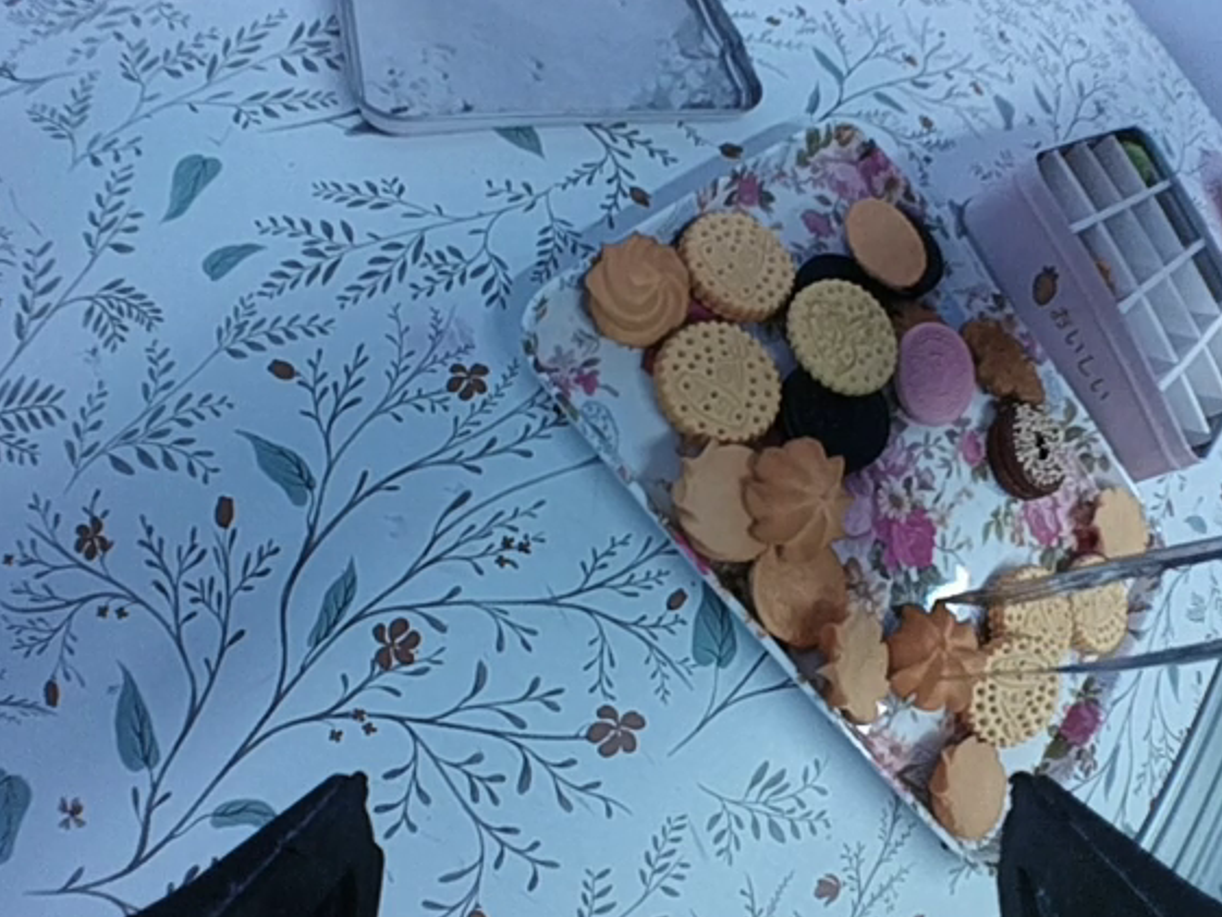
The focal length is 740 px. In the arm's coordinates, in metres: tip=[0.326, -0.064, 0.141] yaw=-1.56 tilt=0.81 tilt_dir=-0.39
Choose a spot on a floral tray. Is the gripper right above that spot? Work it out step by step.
Floral tray: pixel (933, 526)
Going straight down, the gripper lands at: (522, 735)
Error right in the image ≈ 0.164 m
Error up in the image ≈ 0.077 m
Image right, in the arm's axes = (cos(yaw), sin(yaw)) = (cos(-1.56), sin(-1.56)) = (0.011, -1.000)
Image up, in the arm's axes = (-sin(yaw), cos(yaw)) = (1.000, 0.011)
Move = error right × image right + error up × image up = 0.164 × (0.011, -1.000) + 0.077 × (1.000, 0.011) = (0.079, -0.163) m
Target = tip + move = (0.326, -0.064) + (0.079, -0.163) = (0.405, -0.227) m
Length of the move = √(0.079² + (-0.163)²) = 0.181 m
Lined up (within 0.02 m)? 0.181 ≥ 0.02, so no
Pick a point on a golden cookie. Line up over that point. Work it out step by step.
Golden cookie: pixel (839, 329)
Going straight down, the gripper lands at: (522, 735)
Error right in the image ≈ 0.109 m
Error up in the image ≈ 0.146 m
Image right, in the arm's axes = (cos(yaw), sin(yaw)) = (cos(-1.56), sin(-1.56)) = (0.011, -1.000)
Image up, in the arm's axes = (-sin(yaw), cos(yaw)) = (1.000, 0.011)
Move = error right × image right + error up × image up = 0.109 × (0.011, -1.000) + 0.146 × (1.000, 0.011) = (0.147, -0.107) m
Target = tip + move = (0.326, -0.064) + (0.147, -0.107) = (0.473, -0.171) m
Length of the move = √(0.147² + (-0.107)²) = 0.182 m
Lined up to begin with (within 0.02 m)? 0.182 ≥ 0.02, so no
